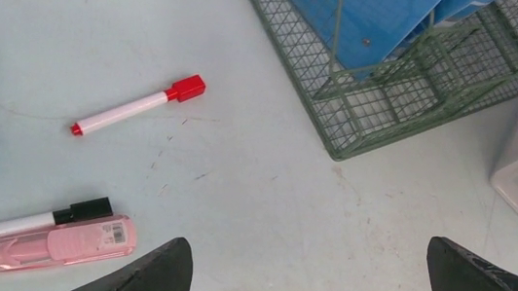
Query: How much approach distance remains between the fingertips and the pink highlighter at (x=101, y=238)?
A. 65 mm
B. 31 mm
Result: A
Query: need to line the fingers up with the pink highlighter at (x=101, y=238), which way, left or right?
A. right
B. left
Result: B
